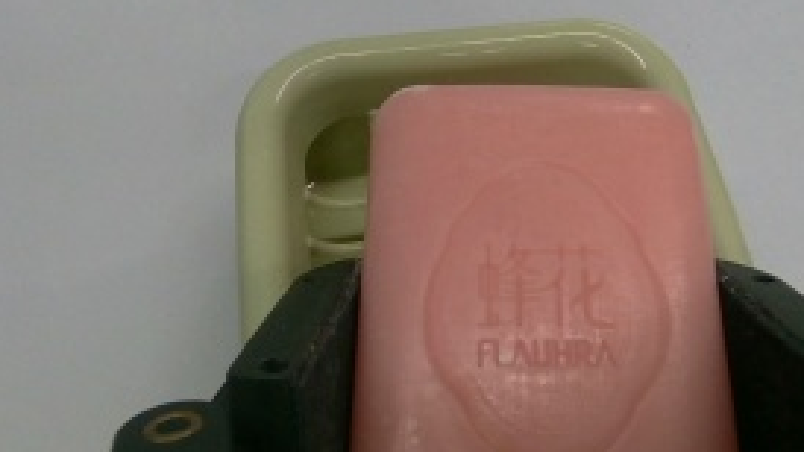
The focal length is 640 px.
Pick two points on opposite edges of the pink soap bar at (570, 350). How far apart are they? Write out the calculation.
Real size ≈ 4.5 cm
Opposite edges: (359, 350), (723, 350)
Size in the image = 723 - 359 = 364 px
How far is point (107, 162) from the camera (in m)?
0.144
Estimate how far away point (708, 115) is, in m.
0.158
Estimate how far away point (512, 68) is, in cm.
12.7
